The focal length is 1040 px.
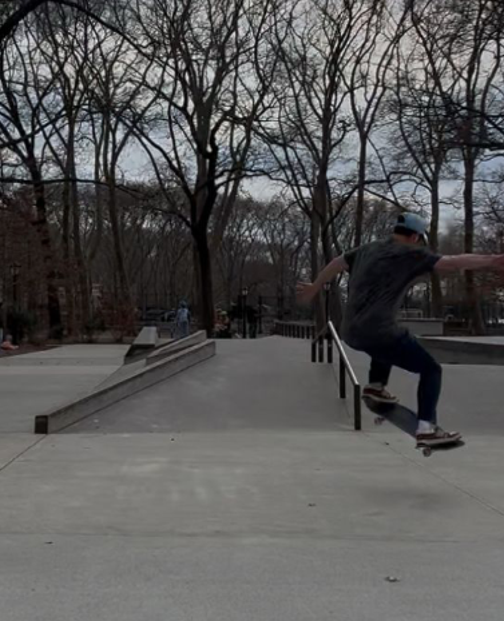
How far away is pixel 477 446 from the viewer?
387 inches

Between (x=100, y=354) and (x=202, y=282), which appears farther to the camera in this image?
(x=202, y=282)

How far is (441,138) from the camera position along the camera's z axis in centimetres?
2975

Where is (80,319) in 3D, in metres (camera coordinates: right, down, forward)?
(-6.98, 0.39, 42.02)

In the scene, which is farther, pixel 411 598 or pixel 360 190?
pixel 360 190

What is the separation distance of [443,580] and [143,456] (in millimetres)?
4059

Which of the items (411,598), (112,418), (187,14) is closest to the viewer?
(411,598)

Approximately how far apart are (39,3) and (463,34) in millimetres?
13257

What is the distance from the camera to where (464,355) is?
16.5 metres

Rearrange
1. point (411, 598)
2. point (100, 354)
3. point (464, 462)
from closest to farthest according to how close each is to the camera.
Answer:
1. point (411, 598)
2. point (464, 462)
3. point (100, 354)

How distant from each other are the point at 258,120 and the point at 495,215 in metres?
14.1

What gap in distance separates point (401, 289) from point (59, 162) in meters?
36.0

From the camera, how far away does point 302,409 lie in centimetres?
1213

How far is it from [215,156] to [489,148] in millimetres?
11862

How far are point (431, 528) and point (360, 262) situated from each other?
2.17m

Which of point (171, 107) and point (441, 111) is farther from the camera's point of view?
point (171, 107)

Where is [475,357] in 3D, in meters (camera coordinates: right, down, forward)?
(3.35, 0.70, 16.03)

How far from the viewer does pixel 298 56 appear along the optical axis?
123 ft

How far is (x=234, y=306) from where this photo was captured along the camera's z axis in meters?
55.7

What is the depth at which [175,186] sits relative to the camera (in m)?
50.7

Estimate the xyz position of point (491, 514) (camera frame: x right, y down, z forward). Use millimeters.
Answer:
(1472, 1262, 6602)

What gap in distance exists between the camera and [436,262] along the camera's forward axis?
7352mm

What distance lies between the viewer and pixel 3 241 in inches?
1571
